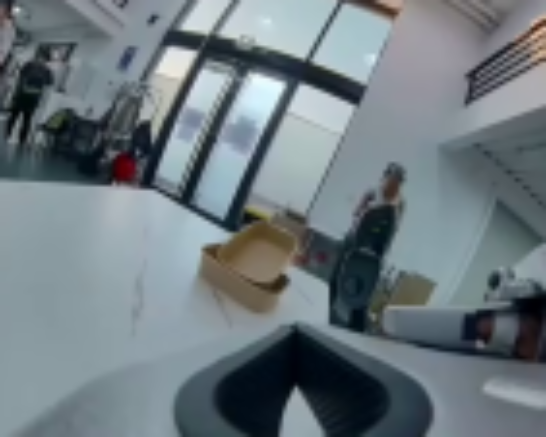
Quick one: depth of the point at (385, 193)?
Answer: 5.4 ft
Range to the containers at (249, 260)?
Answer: 1.4 ft
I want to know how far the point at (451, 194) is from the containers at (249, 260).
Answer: 10.4 ft
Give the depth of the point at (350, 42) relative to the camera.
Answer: 8.7 ft
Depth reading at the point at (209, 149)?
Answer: 10.0 ft
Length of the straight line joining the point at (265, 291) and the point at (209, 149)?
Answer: 10.2 ft
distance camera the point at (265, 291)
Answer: 1.1 ft
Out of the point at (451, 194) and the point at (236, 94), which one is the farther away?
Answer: The point at (236, 94)
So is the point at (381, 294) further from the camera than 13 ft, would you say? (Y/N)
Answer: N
